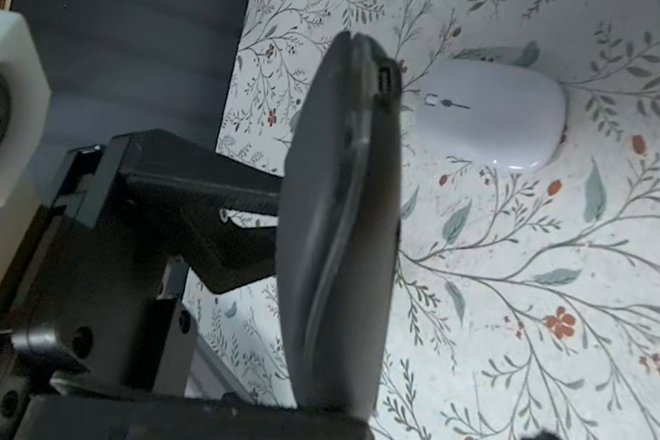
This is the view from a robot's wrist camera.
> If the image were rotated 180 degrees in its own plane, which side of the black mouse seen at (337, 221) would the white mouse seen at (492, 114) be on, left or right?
Left.
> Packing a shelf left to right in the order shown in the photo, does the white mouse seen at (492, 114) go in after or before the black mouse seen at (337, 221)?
After.
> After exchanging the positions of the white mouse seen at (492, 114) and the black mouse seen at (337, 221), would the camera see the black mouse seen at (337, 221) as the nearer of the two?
No.
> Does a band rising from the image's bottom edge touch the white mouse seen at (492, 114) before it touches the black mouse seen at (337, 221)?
No.
